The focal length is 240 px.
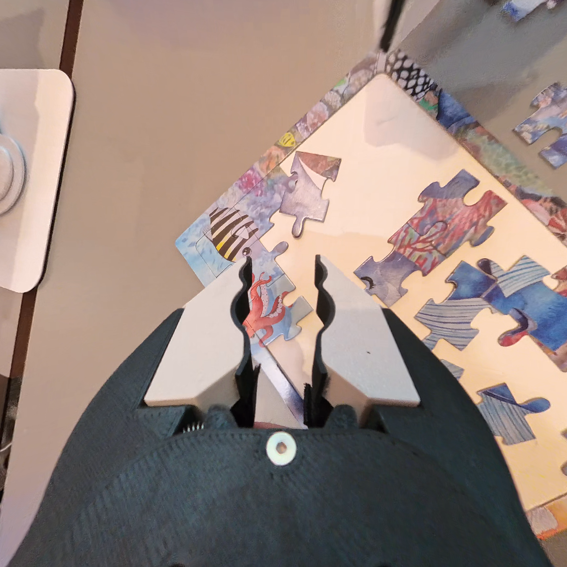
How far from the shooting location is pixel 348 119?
16.9 cm

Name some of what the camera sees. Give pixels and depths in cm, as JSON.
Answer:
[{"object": "puzzle tray", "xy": [368, 153], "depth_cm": 16.6}]

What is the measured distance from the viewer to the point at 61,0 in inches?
9.43

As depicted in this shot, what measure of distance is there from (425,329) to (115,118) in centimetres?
31.7

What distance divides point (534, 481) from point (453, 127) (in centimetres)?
22.2

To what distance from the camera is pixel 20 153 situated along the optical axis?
0.794 ft

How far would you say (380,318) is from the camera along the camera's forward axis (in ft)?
0.289

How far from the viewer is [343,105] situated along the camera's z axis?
170mm

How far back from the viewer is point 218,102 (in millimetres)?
195

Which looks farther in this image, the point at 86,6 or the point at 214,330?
the point at 86,6

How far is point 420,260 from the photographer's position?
157 mm

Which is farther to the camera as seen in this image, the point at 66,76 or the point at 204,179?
the point at 66,76

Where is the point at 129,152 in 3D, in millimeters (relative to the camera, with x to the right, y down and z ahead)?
(-140, -119, 217)

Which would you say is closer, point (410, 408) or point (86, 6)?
point (410, 408)

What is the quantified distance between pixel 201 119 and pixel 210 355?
8.16 inches

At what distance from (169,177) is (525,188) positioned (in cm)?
25.5

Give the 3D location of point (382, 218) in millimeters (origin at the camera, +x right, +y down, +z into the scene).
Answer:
(68, -45, 164)

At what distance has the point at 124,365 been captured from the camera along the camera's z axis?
0.071 m
